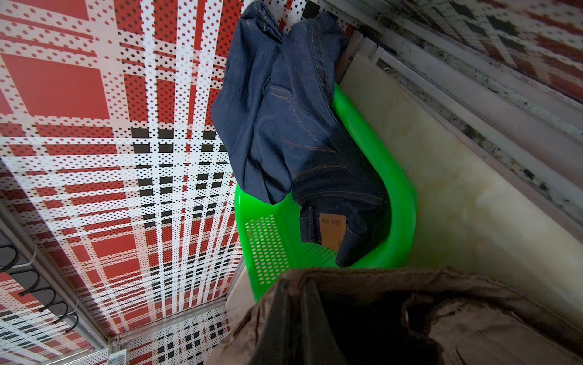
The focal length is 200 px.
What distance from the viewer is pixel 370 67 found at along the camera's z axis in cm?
27.9

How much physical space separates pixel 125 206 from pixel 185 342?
0.818 metres

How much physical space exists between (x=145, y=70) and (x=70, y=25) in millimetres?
69

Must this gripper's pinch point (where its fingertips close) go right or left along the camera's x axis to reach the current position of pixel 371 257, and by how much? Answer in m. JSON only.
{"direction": "right", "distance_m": 0.067}

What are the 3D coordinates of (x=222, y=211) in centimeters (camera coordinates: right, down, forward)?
(-19.7, 8.4, 57.1)

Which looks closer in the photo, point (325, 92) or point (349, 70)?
point (325, 92)

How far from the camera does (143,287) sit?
0.663 metres

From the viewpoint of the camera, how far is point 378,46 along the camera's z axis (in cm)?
28.5

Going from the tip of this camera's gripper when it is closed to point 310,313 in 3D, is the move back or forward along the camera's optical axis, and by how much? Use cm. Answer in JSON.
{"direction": "back", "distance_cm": 2.0}

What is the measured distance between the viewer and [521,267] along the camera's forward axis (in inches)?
6.54

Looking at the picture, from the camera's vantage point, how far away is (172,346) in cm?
89.0

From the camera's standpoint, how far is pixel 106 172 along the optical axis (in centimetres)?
34.3

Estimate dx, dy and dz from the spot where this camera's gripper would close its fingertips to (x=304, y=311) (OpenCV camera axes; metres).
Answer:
(0.003, -0.005, -0.019)

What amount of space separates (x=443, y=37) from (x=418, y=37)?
1.41 inches

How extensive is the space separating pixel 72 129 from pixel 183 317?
3.246ft

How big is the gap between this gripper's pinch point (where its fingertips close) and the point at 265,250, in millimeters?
374

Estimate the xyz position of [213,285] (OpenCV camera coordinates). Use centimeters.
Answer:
(-35.7, 44.3, 91.7)

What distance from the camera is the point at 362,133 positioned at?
0.176 meters

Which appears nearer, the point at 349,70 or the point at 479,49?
the point at 479,49

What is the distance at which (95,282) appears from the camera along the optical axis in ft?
1.752

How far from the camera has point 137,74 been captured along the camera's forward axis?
0.265m

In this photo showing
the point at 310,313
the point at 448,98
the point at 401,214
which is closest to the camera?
the point at 310,313

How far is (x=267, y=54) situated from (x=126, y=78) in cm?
18.5

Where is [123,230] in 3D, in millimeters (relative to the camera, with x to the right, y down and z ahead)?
(-377, 105, 453)

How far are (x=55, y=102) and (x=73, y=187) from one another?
0.149m

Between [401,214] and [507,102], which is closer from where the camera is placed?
[401,214]

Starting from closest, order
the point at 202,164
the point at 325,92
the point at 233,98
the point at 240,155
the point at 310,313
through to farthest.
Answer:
the point at 310,313, the point at 325,92, the point at 233,98, the point at 240,155, the point at 202,164
